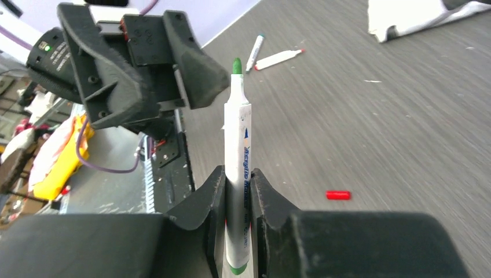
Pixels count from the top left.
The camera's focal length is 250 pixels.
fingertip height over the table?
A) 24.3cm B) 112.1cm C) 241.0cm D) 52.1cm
A
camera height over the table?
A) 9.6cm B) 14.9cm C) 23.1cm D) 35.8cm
D
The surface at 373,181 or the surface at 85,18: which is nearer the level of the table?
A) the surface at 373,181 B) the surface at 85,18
A
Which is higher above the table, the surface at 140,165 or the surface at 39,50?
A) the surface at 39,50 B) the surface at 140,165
A
